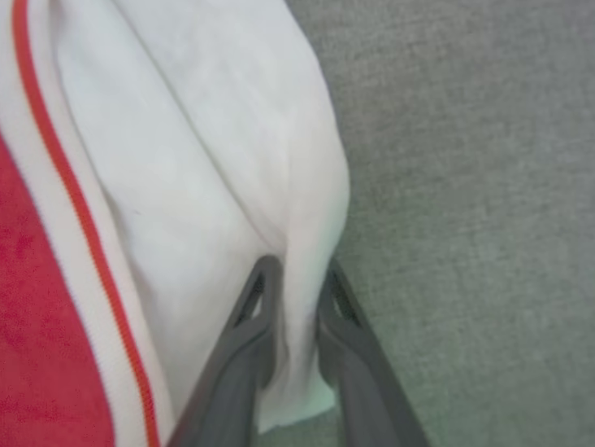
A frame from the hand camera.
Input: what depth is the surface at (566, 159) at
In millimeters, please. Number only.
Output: 106
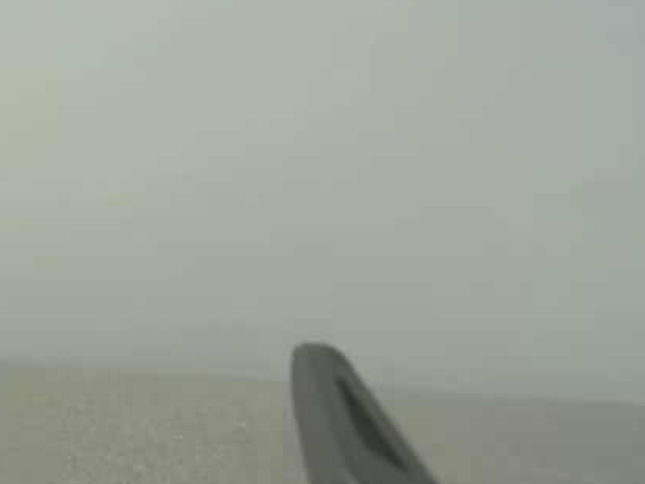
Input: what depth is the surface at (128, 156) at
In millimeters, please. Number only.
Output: 599
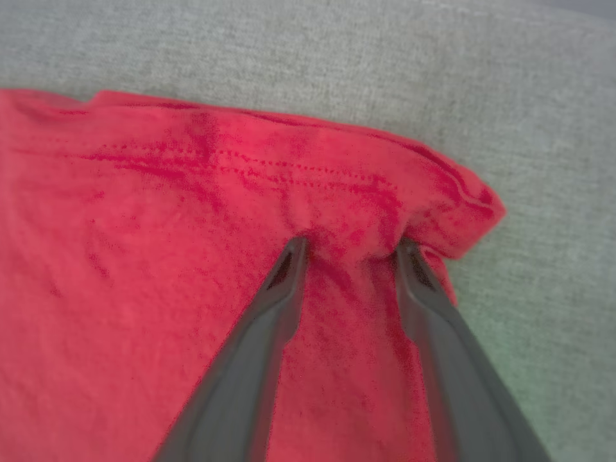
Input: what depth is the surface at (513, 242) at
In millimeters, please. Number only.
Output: 98
